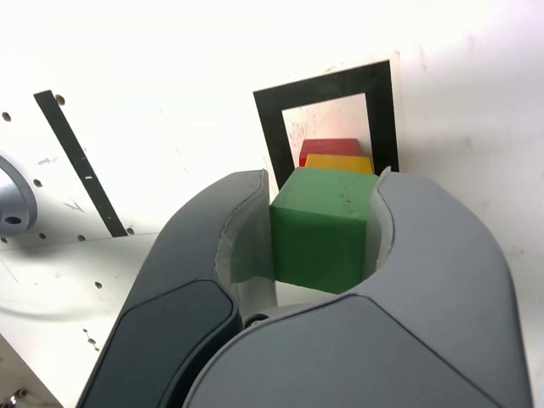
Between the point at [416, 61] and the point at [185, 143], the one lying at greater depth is the point at [185, 143].
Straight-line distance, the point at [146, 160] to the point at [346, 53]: 187 millimeters.
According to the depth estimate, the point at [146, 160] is 295 millimeters from the camera.
